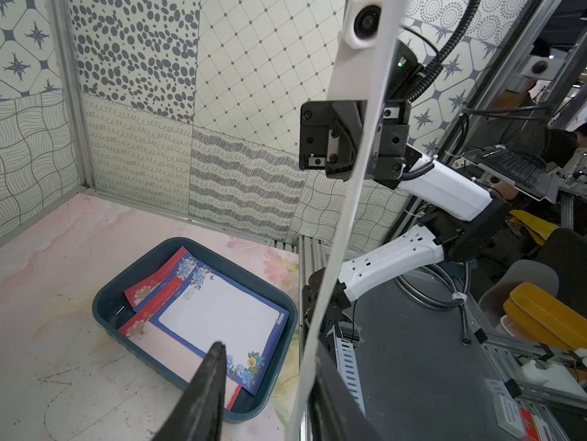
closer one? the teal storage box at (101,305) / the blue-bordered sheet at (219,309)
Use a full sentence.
Between the teal storage box at (101,305) and the blue-bordered sheet at (219,309), the one closer to the camera is the teal storage box.
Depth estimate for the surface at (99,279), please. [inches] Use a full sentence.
Looking through the camera, the surface at (99,279) is about 20.0 in away.
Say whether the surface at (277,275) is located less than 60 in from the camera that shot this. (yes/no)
Yes.
